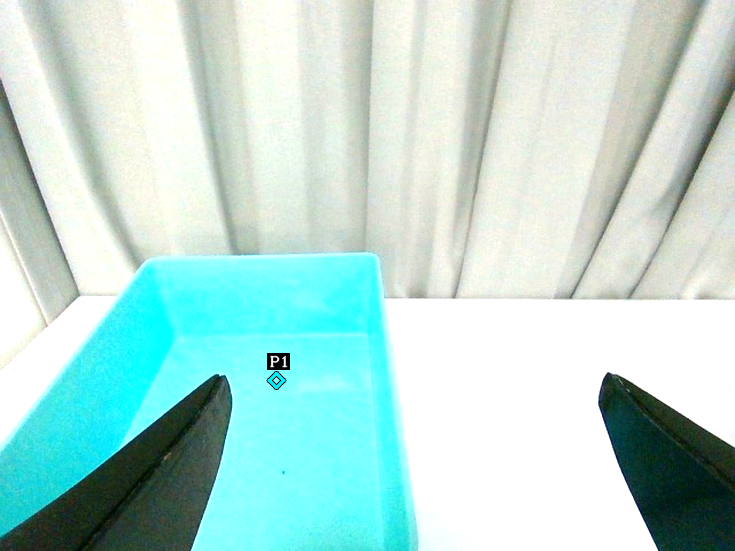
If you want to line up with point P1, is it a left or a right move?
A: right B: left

B: left

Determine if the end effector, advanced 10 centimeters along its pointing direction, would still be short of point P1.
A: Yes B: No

A: Yes

